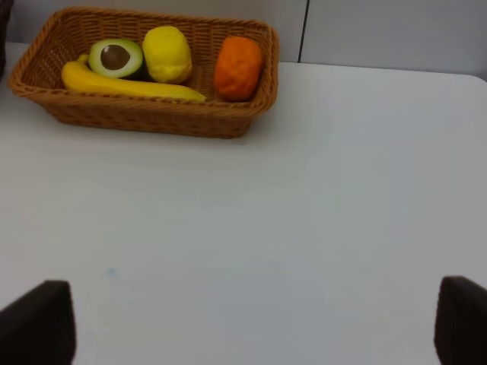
<question>How wide does the hand have to open to take the lemon (millimeters)? Number only.</question>
<answer>55</answer>
<question>How wide does the hand have to open to take the halved avocado (millimeters)? Number only.</question>
<answer>69</answer>
<question>the depth at the lemon (millimeters)? Number only.</question>
<answer>552</answer>
